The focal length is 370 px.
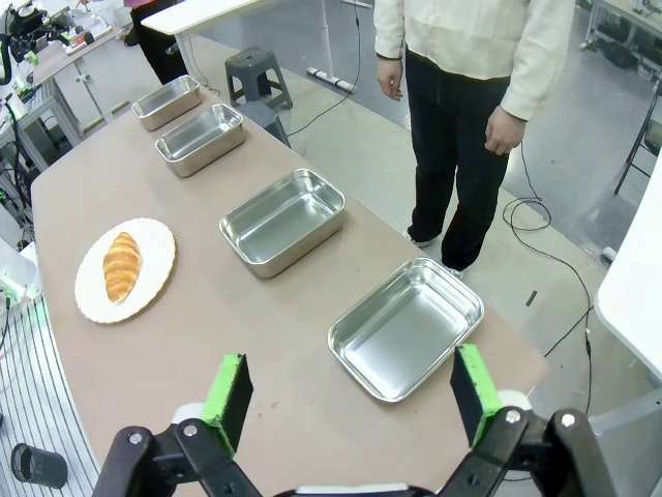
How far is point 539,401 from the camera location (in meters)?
1.19

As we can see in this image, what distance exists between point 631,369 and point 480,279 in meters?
0.82

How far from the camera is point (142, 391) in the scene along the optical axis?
0.48 meters

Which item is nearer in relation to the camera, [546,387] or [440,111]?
[440,111]

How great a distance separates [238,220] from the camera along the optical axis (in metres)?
0.60

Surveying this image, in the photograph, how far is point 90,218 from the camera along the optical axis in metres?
0.71

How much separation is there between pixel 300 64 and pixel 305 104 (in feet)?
2.06

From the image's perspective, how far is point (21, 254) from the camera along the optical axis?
80.9cm

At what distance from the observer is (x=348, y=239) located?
59.8cm

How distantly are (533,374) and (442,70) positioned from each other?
70.7 centimetres

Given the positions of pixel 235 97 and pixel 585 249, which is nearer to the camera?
pixel 585 249

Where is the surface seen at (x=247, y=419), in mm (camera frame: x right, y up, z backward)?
(-110, -215, -452)

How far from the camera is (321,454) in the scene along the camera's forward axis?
418mm

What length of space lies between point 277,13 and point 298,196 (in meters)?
4.07

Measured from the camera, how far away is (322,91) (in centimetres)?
251.0

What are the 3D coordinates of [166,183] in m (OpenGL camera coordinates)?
(-0.354, 0.155, -0.736)

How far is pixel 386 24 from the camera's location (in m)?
0.84

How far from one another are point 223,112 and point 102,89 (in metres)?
3.40

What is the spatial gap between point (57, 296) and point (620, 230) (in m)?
2.26

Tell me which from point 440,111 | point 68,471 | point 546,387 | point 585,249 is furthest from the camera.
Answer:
point 585,249

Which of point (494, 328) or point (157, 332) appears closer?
point (494, 328)

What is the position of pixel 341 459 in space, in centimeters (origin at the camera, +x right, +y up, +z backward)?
(1.3, -24.8, -41.2)

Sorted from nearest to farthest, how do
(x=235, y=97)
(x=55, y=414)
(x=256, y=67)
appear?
(x=55, y=414) → (x=256, y=67) → (x=235, y=97)
